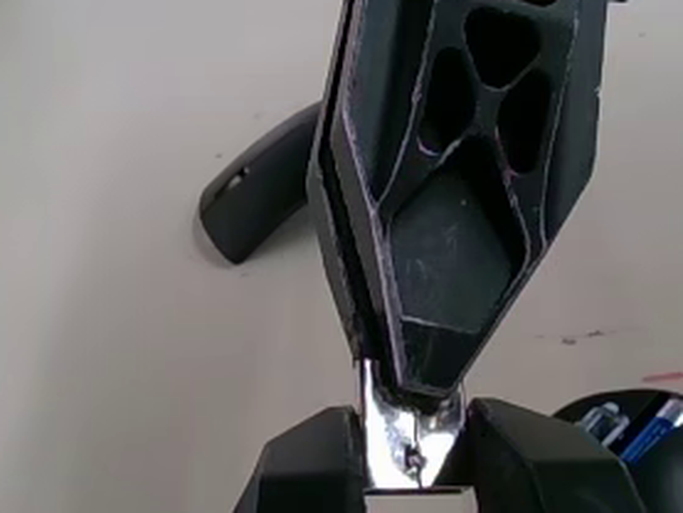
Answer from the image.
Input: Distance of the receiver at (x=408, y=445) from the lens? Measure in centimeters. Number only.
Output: 9.9
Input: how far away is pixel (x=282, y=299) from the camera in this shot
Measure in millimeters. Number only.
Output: 346
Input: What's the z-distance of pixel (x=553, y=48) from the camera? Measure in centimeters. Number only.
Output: 10.8
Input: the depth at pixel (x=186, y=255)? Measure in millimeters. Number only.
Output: 380
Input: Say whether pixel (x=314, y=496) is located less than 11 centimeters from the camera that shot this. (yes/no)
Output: yes
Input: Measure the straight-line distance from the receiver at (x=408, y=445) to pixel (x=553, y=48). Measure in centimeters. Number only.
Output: 4.6
